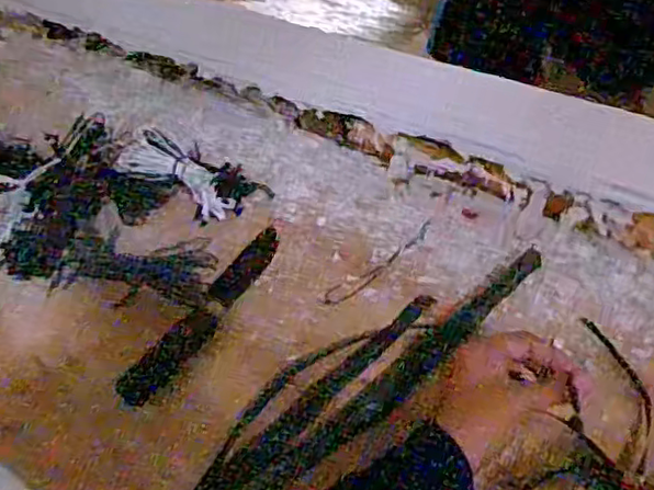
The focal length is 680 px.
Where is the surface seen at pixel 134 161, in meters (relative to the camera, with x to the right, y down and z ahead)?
(-0.191, -0.083, 0.674)

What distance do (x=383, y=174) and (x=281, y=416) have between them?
0.291 m

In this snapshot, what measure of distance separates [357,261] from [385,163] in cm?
13.5

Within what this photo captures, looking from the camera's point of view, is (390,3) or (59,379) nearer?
(59,379)

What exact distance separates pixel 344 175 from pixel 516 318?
0.786 ft

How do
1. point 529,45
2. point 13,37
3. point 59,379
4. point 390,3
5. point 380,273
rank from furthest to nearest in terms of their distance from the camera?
point 390,3, point 529,45, point 13,37, point 380,273, point 59,379

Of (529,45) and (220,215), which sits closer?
(220,215)

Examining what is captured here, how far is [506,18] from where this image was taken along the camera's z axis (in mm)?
1166

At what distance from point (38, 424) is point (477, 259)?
1.299 feet

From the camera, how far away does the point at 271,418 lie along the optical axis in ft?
1.677

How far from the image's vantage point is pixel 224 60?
112.0cm

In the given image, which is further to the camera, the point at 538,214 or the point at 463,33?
the point at 463,33

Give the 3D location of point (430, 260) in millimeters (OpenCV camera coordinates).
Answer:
(95, 14, 622)

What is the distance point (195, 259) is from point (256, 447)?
193 millimetres

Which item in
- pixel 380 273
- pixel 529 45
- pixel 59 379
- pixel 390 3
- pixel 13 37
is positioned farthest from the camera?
pixel 390 3

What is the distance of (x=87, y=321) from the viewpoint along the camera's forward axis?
1.890ft

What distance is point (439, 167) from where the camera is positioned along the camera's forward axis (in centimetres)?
67.4

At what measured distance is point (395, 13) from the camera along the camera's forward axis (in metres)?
2.550

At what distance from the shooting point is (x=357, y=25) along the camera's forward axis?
2428 mm

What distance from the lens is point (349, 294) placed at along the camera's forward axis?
0.596 metres

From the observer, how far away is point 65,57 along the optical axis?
92.9 centimetres

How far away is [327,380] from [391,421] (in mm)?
62

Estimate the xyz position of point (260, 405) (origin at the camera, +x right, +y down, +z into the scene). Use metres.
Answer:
(-0.051, 0.122, 0.519)
